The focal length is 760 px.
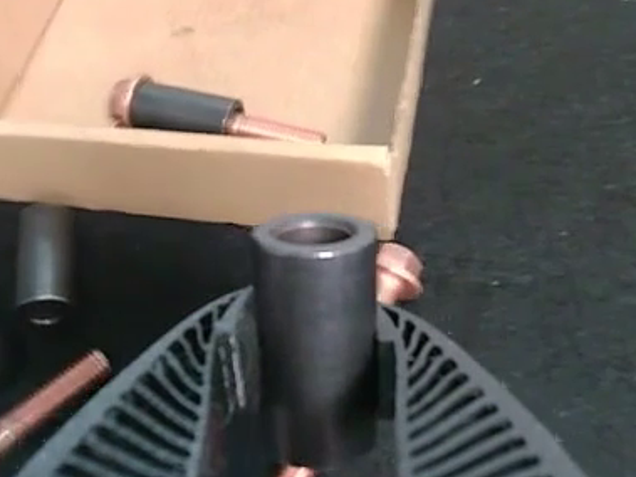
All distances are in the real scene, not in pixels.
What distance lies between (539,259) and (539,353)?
1.20 inches

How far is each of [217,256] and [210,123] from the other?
0.142ft

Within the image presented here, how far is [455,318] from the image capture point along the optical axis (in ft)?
0.743

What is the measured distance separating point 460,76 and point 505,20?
1.29 inches

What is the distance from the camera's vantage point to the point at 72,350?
0.237 metres

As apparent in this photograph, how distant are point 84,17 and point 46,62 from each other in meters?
0.026

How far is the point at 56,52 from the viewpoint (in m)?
0.291

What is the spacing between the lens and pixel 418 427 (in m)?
0.101

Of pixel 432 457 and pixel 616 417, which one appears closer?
pixel 432 457

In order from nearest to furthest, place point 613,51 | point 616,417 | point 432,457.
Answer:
point 432,457
point 616,417
point 613,51

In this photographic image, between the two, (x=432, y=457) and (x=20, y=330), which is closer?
(x=432, y=457)

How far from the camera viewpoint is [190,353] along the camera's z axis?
0.115 meters

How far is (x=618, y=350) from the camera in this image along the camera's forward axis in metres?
0.216

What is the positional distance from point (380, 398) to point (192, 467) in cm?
4.1

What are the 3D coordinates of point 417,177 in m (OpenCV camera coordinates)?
(0.033, -0.020, 0.253)

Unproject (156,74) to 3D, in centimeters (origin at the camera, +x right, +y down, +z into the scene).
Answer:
(-6.0, -6.1, 28.0)

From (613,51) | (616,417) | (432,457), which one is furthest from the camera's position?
(613,51)

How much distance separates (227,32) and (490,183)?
0.117 metres

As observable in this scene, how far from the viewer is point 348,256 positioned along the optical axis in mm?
112

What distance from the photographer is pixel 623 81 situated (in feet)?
0.866

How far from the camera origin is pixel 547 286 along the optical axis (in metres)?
0.228

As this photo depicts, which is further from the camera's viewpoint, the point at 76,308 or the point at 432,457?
the point at 76,308

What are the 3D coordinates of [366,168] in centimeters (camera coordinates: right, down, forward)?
(1.4, -1.9, 21.2)
